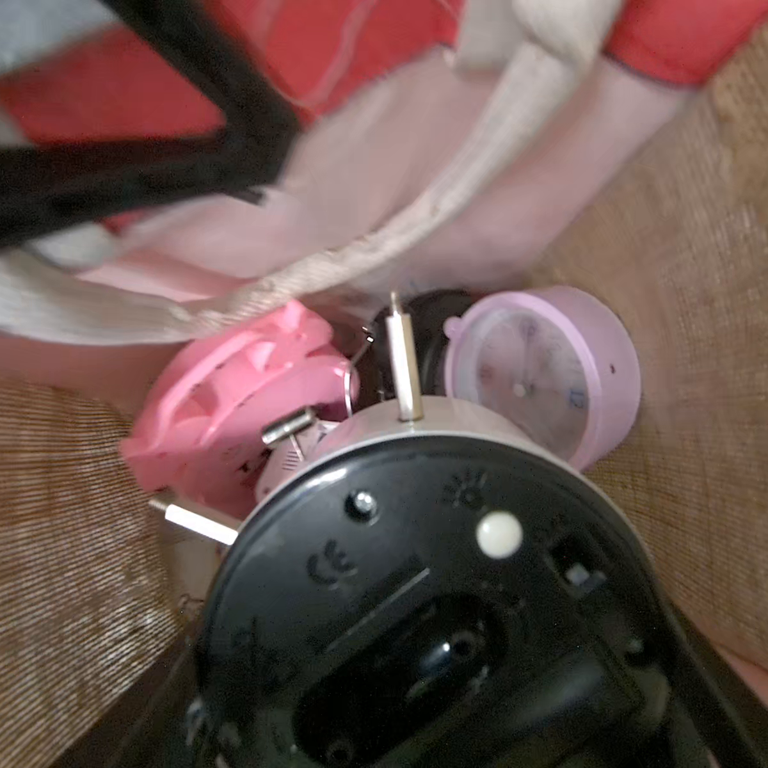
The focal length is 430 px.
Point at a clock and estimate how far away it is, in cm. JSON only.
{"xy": [539, 361], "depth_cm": 19.0}
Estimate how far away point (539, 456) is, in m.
0.072
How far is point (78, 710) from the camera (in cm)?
14.5
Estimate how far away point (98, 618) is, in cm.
16.2
